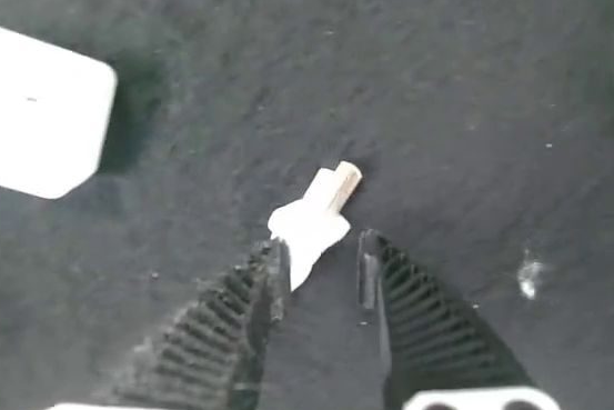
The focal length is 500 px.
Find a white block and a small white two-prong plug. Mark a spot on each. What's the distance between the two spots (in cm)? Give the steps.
White block: at (39, 127), depth ≈ 10.7 cm
Small white two-prong plug: at (308, 225), depth ≈ 12.8 cm
Offset across the image ≈ 6.0 cm
Depth offset = 12.8 - 10.7 = 2.1 cm
Distance = √(offset across the image² + depth offset²) = √(6.0² + 2.1²) = 6.4 cm
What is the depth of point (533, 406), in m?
0.078
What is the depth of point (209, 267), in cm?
13.8
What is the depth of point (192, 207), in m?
0.133
